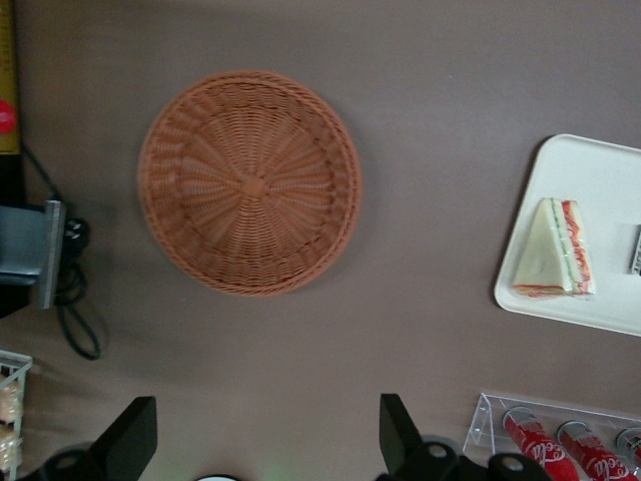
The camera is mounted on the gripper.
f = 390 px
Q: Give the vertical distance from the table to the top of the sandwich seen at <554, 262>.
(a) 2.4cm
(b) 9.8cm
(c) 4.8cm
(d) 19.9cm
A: b
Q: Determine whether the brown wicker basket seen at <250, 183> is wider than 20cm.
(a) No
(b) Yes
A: b
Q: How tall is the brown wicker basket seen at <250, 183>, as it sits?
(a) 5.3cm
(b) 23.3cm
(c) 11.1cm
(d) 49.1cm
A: a
